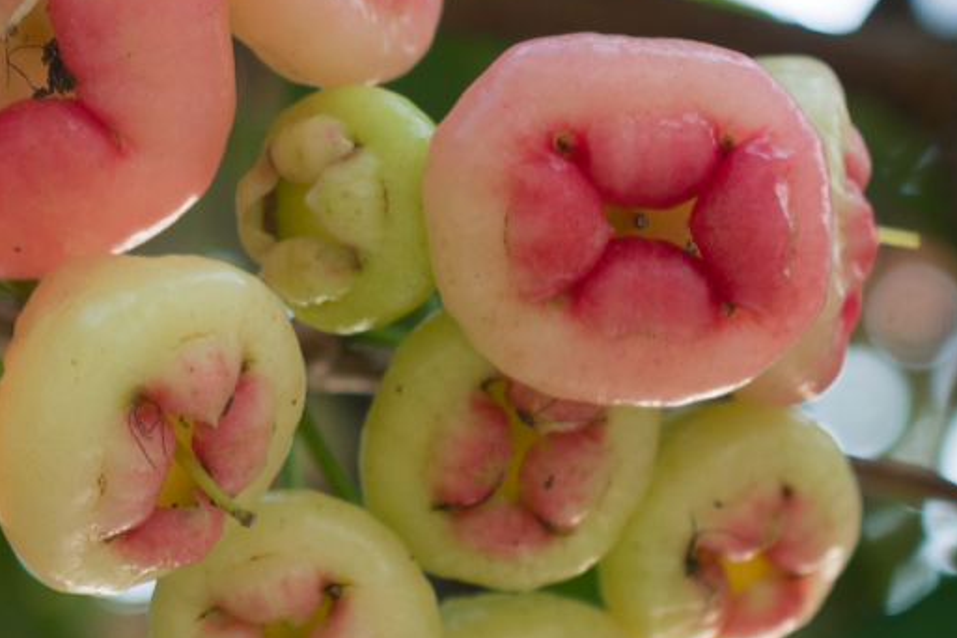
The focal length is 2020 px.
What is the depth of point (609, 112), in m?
0.209
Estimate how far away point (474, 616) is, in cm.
24.9
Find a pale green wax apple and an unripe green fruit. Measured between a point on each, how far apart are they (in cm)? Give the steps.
Pale green wax apple: at (846, 243), depth: about 23.8 cm
Unripe green fruit: at (342, 209), depth: about 22.4 cm
Difference in the image plane: about 6.0 cm
Depth difference = 23.8 - 22.4 = 1.4 cm
Distance = sqrt(difference in the image plane^2 + depth difference^2) = sqrt(6.0^2 + 1.4^2) = 6.2 cm
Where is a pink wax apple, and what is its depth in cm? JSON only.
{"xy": [19, 40], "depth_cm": 22.4}
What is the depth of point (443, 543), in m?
0.240
